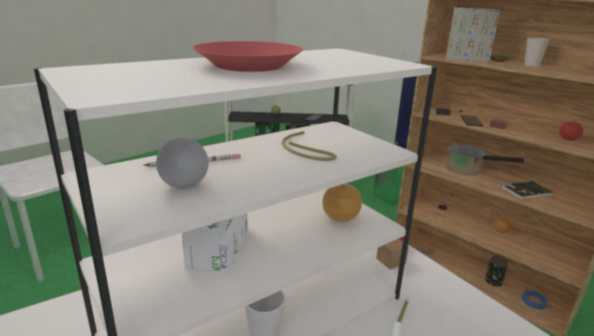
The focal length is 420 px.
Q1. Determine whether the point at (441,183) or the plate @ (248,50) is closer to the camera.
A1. the plate @ (248,50)

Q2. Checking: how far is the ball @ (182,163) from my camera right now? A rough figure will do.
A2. 51 centimeters

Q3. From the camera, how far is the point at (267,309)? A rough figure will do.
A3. 70 centimeters

